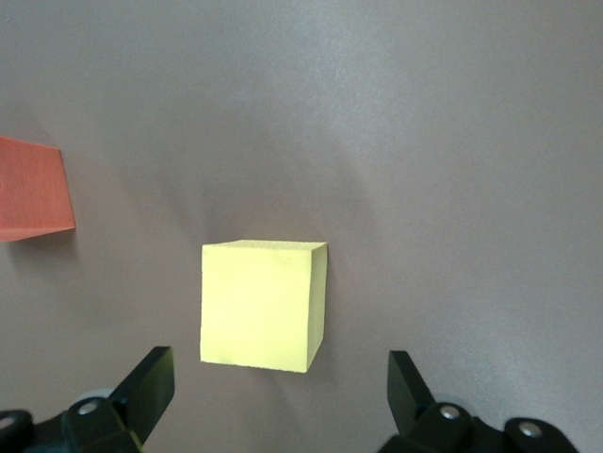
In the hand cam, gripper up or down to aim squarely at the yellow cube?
up
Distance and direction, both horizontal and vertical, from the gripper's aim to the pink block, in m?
0.178 to the left / 0.080 up
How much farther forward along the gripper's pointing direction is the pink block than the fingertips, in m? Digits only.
0.094
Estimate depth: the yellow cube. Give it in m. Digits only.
0.190
